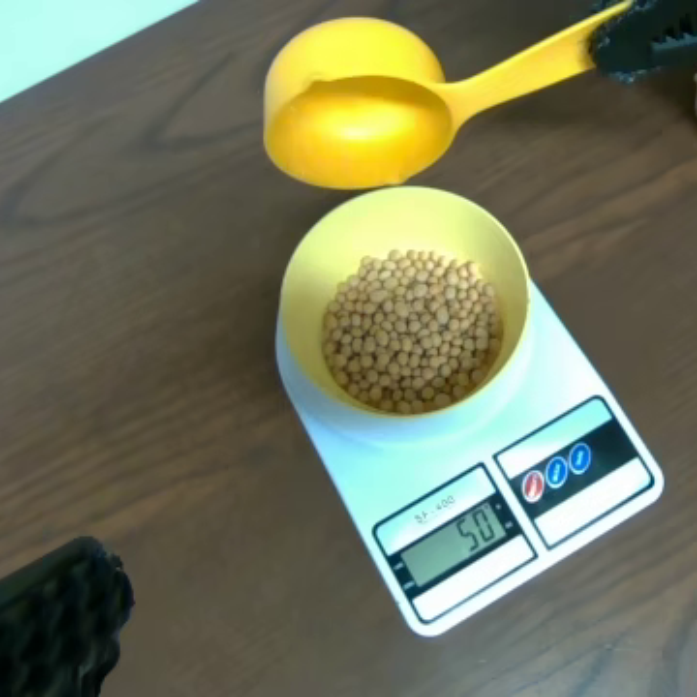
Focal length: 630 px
Camera-to-white scale located at [481, 500] range (m)? 0.326
Camera-to-pale yellow bowl located at [403, 219] range (m)? 0.334
Camera-to-yellow scoop located at [364, 109] range (m)? 0.211
